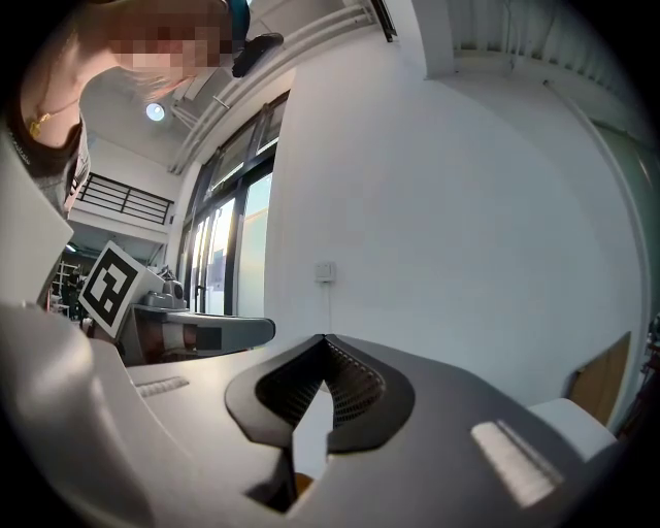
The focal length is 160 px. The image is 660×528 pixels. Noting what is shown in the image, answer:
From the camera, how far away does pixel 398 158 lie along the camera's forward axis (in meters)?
0.563

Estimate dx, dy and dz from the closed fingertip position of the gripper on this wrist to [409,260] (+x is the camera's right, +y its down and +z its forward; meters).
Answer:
(0.286, -0.055, 0.395)

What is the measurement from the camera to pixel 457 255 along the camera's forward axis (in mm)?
429

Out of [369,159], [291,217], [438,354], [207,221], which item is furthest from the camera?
[207,221]

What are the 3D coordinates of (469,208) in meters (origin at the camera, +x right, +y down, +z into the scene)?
(0.493, -0.182, 0.421)

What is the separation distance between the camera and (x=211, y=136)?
247.5 centimetres

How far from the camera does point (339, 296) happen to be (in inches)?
23.64

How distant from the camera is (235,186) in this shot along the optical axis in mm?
1744

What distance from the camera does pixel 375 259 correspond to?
0.557 meters

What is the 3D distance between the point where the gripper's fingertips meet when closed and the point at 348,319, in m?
0.500

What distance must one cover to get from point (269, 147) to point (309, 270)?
160.4cm

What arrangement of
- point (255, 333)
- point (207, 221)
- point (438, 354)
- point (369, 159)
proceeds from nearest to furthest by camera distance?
point (255, 333), point (438, 354), point (369, 159), point (207, 221)

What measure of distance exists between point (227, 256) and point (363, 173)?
5.180ft

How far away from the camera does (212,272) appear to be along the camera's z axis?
1721 millimetres

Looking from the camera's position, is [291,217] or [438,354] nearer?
[438,354]

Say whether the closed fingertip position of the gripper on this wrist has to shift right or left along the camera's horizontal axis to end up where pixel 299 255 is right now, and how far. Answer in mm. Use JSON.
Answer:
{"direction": "left", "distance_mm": 129}

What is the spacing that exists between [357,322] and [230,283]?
1.438 metres

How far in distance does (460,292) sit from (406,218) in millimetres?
314

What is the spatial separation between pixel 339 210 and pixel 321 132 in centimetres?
59.0

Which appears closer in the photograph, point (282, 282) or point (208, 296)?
point (282, 282)

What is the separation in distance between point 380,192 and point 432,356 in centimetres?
63.1

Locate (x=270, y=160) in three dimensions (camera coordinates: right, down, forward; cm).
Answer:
(-62.2, -107.9, 144.9)

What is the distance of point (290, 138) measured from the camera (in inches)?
36.34

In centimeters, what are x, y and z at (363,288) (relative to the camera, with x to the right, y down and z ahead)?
(12.8, 10.1, 56.2)

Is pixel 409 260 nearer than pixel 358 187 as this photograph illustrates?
Yes

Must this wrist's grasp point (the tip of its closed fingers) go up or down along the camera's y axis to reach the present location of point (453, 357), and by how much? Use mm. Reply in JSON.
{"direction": "down", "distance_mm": 261}

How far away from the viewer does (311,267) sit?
678 mm
